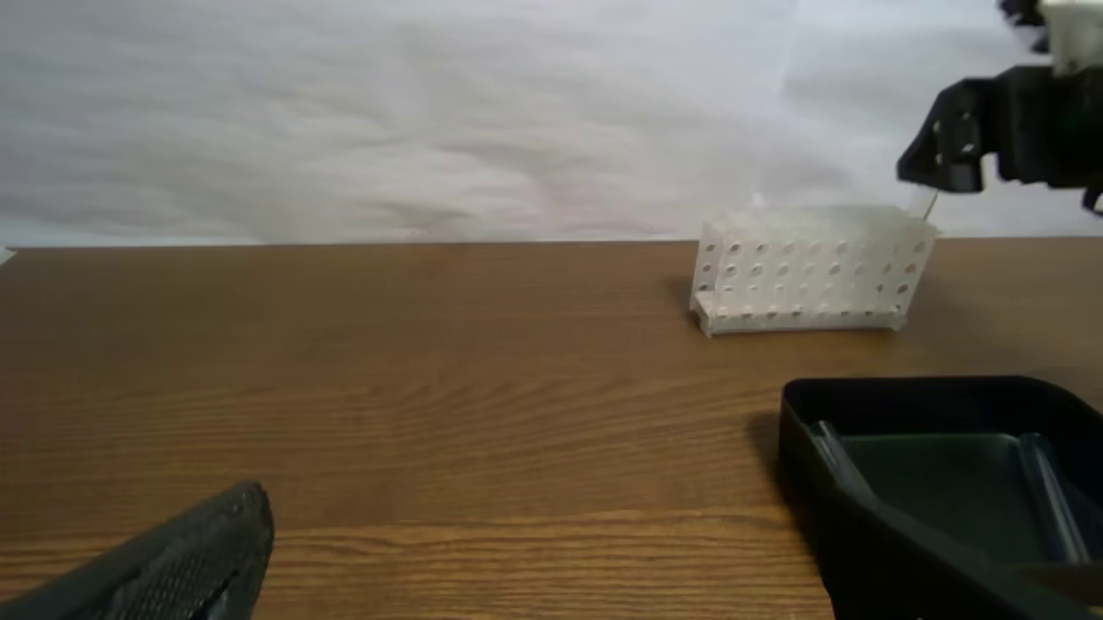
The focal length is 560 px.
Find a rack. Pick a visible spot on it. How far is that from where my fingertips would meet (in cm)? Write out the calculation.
Where the fingertips would meet: pixel (541, 517), depth ≈ 9.7 cm
Rack: pixel (810, 272), depth ≈ 45.3 cm
Ahead = object depth − fingertip depth = 45.3 − 9.7 = 35.6 cm
Right of the fingertips ≈ 22.0 cm
Down from the fingertips ≈ -6.8 cm
Straight-line distance = √(ahead² + right² + down²) = √(35.6² + 22.0² + (-6.8)²) = 42.4 cm
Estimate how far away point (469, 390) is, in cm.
40.2
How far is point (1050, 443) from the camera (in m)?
0.34
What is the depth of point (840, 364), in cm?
43.5
